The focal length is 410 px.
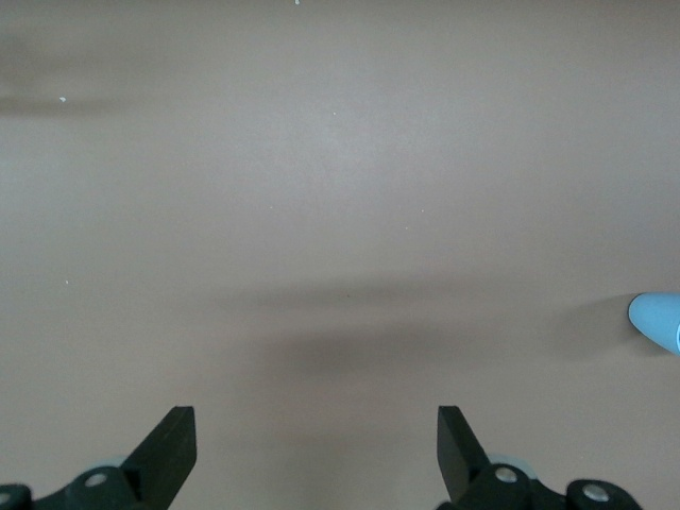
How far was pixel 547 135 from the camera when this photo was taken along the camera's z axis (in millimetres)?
539

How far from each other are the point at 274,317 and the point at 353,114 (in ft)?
0.973

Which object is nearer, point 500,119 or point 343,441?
point 500,119

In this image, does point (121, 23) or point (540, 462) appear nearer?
point (121, 23)

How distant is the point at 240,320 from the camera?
1.917 feet

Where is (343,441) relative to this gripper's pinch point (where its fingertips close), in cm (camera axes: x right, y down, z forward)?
(1.1, 20.8, 44.6)

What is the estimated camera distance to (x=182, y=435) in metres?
0.139

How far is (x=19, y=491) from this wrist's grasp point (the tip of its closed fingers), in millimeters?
94

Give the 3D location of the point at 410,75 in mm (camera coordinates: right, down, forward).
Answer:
(87, -238, 530)

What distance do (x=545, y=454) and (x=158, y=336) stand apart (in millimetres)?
596

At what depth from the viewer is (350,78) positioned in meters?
0.532

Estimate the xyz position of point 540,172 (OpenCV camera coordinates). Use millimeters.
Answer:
(263, -116, 547)

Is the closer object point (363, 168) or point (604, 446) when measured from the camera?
point (363, 168)

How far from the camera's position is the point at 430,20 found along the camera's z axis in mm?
519

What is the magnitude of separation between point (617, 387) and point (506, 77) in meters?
0.466

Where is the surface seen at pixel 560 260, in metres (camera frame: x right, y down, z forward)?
(0.300, 0.002, 0.565)

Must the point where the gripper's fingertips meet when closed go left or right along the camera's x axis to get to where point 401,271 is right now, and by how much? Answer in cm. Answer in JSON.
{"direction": "right", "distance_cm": 9.0}

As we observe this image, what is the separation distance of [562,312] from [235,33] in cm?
58.0

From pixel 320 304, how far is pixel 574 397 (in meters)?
0.394

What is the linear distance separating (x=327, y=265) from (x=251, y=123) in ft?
0.702

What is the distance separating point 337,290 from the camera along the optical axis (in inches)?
22.67

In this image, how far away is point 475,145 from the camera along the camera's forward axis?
0.543 m

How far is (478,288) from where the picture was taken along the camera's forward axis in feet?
1.879

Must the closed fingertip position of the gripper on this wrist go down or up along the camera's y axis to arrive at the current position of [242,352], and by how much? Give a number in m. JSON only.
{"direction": "down", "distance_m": 0.071}

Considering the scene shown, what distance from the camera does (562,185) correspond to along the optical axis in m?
0.549
